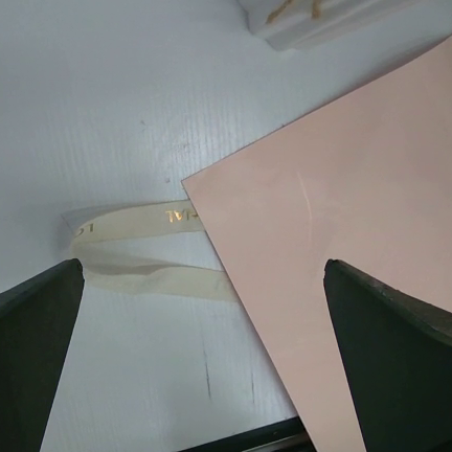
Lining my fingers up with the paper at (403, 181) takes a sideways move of 7.0 in to the right.
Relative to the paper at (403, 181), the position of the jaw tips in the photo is lower.
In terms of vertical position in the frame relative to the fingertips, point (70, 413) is further down.
